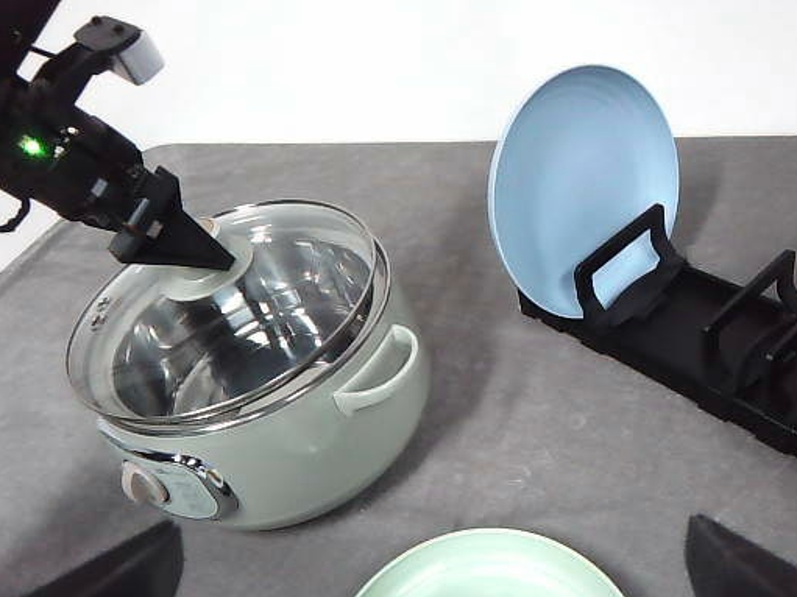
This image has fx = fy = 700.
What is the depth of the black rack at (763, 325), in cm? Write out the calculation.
True span ~ 12.3 cm
Edges: (715, 415), (793, 272)
Span in the image = sqrt((793 - 715)**2 + (415 - 272)**2) = 163 px
Depth = focal length * true span / span in the image = 700 * 12.3 / 163 = 52.8 cm
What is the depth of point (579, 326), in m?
0.605
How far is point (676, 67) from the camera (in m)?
0.750
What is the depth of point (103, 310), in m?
0.558
